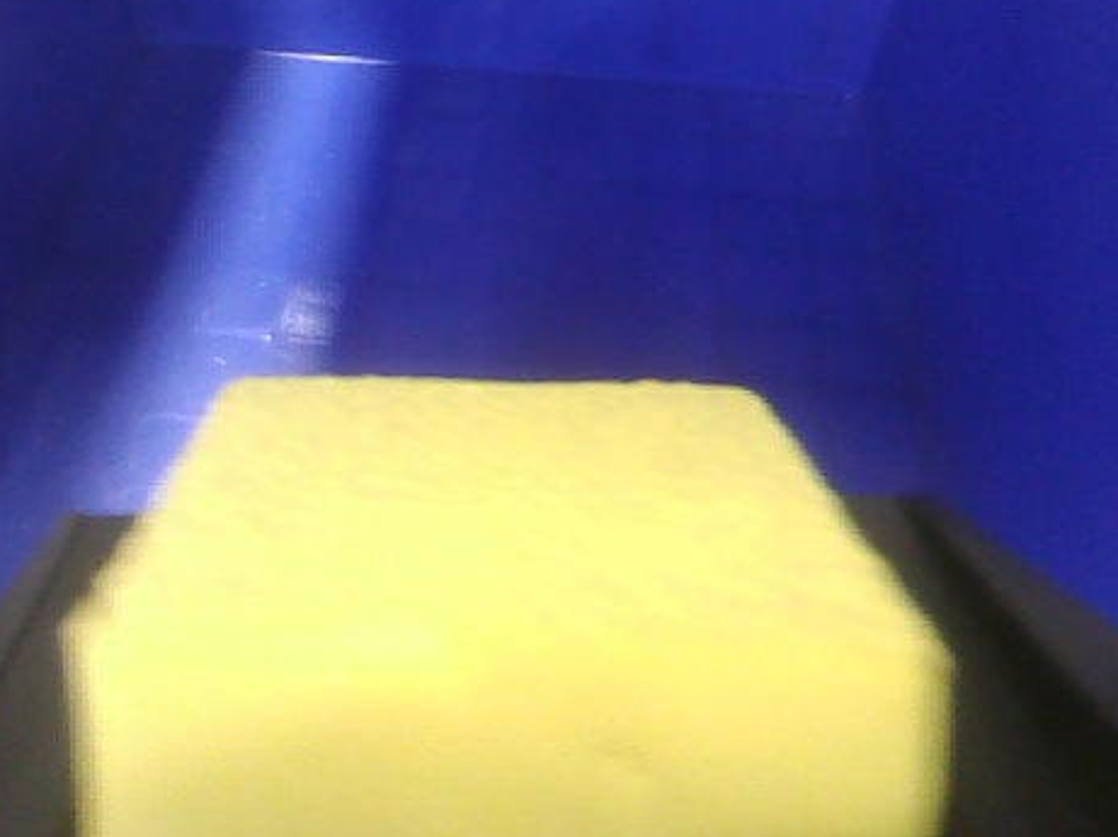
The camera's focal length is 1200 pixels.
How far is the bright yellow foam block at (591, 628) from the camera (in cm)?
7.0
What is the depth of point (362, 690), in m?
0.067
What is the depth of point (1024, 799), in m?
0.076
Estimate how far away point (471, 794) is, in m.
0.067
